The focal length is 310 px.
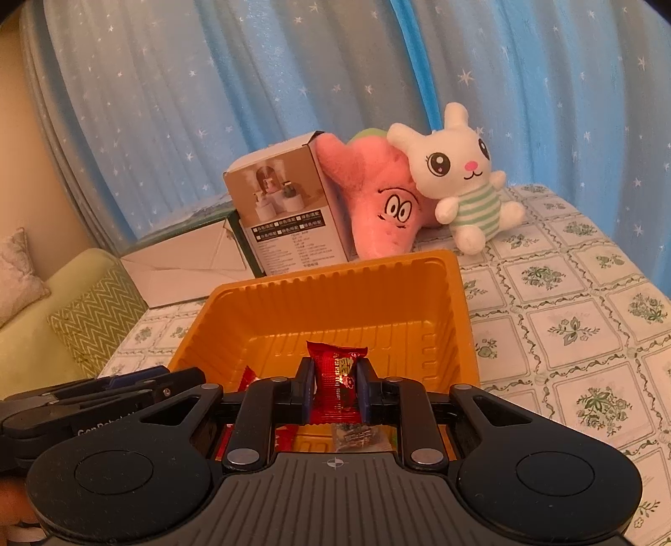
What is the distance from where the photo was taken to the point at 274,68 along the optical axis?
557 millimetres

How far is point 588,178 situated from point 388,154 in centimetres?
47.7

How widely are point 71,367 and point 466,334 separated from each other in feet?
4.54

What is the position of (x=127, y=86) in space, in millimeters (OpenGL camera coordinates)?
(-669, 658, -686)

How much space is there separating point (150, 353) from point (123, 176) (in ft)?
3.04

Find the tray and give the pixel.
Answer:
(335, 289)

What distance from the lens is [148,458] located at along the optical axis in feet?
0.16

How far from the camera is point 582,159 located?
458mm

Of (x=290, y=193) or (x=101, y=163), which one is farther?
(x=101, y=163)

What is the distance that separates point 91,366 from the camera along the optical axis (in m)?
0.91

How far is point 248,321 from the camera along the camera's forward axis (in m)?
0.36

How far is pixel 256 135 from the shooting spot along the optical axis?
733 mm

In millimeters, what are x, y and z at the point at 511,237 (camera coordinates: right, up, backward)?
(245, 73, -382)

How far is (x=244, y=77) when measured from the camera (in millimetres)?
625

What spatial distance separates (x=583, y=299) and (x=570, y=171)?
1.388 feet

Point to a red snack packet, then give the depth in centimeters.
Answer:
(337,378), 13.4 centimeters

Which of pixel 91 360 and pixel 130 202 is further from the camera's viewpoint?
pixel 130 202

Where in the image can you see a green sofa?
(63, 303)

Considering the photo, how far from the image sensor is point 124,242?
46.46 inches

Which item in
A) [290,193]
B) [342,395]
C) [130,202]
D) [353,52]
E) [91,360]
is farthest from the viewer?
[130,202]
